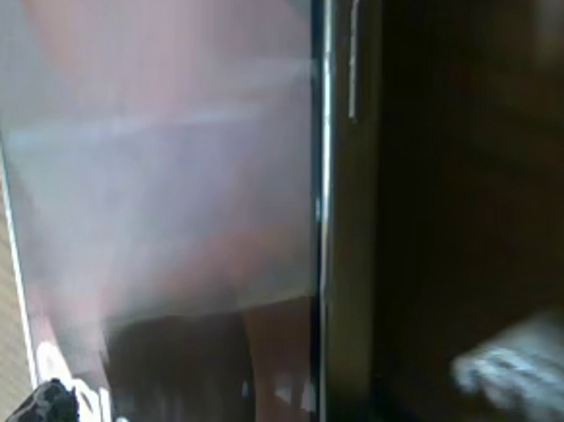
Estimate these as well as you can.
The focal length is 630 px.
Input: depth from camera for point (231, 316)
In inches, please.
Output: 3.5 inches
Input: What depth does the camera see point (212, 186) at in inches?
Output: 3.4 inches
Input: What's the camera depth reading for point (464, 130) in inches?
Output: 3.1 inches
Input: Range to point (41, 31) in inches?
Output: 3.7 inches
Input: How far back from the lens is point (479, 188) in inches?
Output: 3.1 inches
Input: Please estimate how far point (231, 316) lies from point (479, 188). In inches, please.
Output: 1.4 inches
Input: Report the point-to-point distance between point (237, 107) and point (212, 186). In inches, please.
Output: 0.5 inches
